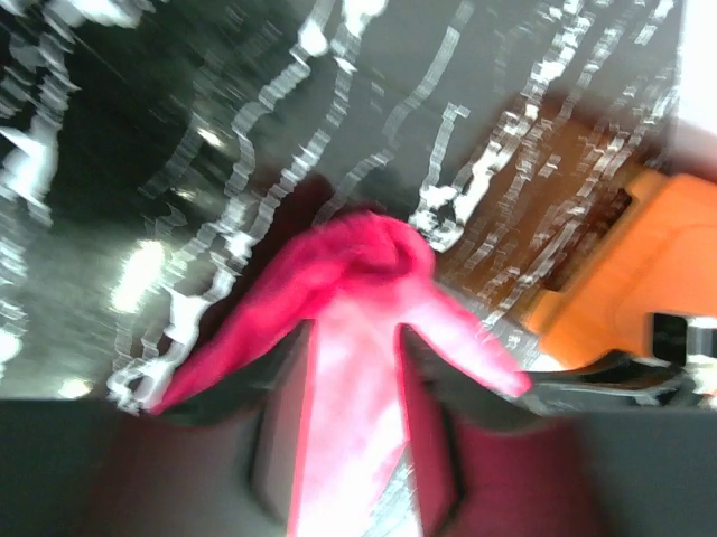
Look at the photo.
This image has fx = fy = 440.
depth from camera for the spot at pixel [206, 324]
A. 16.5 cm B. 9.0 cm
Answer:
A. 16.5 cm
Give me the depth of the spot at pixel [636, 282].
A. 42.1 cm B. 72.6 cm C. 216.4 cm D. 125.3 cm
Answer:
A. 42.1 cm
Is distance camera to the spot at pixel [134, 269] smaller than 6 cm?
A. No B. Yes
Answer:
A. No
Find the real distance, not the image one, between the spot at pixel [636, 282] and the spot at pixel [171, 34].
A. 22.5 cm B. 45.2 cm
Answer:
B. 45.2 cm
